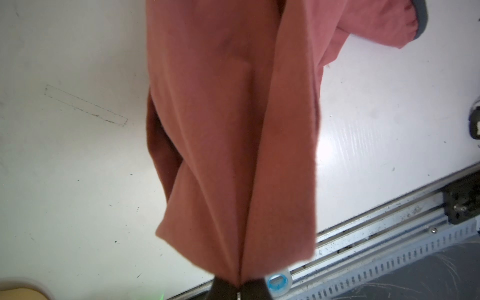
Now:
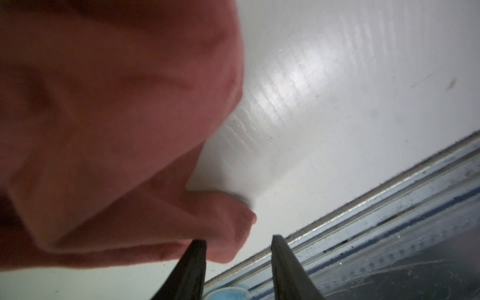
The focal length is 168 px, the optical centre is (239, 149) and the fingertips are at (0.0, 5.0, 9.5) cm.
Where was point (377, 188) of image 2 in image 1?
[368, 212]
